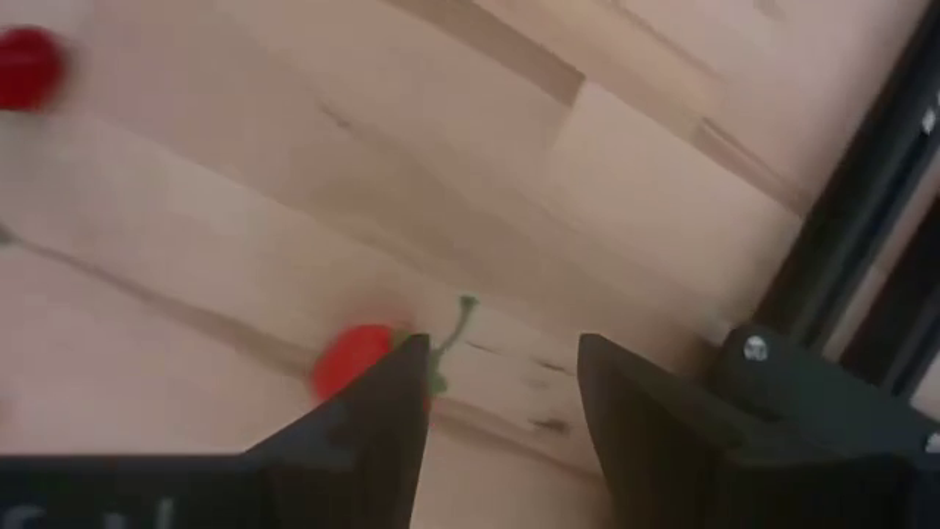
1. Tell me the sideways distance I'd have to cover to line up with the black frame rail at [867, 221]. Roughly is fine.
right by 16 centimeters
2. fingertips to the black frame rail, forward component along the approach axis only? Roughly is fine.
10 centimeters
